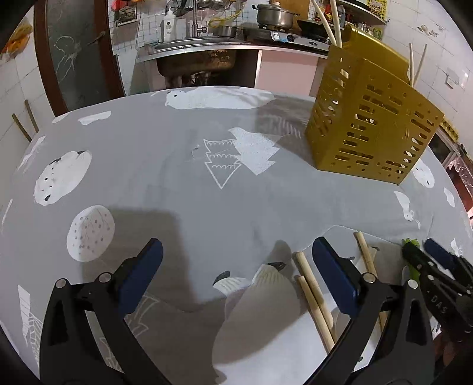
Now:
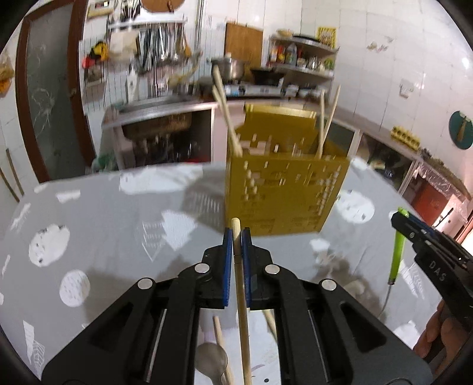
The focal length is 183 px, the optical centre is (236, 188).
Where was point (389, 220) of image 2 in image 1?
[445, 194]
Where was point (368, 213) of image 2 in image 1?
[430, 181]
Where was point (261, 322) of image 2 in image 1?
hidden
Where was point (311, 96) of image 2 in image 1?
hidden
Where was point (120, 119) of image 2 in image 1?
[156, 53]
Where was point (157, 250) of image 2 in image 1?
[229, 172]
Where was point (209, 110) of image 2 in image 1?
[256, 51]
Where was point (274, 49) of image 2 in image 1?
[321, 8]
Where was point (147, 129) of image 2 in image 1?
[186, 64]
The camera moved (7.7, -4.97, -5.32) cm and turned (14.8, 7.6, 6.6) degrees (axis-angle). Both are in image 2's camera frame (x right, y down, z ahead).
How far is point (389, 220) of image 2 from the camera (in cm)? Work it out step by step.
Same point in image 1: (445, 194)
Lens distortion: too large to triangulate
Depth by eye ≈ 28.8 cm
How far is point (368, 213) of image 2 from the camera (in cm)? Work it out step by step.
Same point in image 1: (430, 181)
Lens distortion: too large to triangulate
Depth by eye ≈ 30.3 cm
